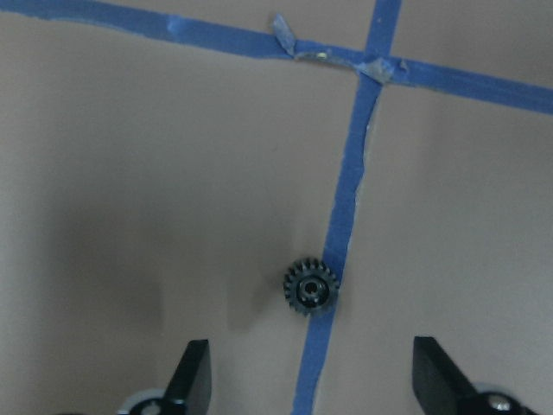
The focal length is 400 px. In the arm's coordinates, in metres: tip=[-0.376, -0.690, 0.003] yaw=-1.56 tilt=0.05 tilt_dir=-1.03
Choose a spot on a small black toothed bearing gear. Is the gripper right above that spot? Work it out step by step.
Small black toothed bearing gear: at (312, 285)
Going straight down, the gripper lands at: (306, 337)
Gap right in the picture ≈ 0.003 m
Gap up in the picture ≈ 0.024 m
Picture right, in the arm's axes = (cos(yaw), sin(yaw)) = (cos(-1.56), sin(-1.56)) = (0.011, -1.000)
Picture up, in the arm's axes = (-sin(yaw), cos(yaw)) = (1.000, 0.011)
Move = gap right × picture right + gap up × picture up = 0.003 × (0.011, -1.000) + 0.024 × (1.000, 0.011) = (0.024, -0.003) m
Target = tip + move = (-0.376, -0.690) + (0.024, -0.003) = (-0.352, -0.693) m
Distance to move = √(0.024² + (-0.003)²) = 0.024 m
Lined up (within 0.02 m)? 0.024 ≥ 0.02, so no
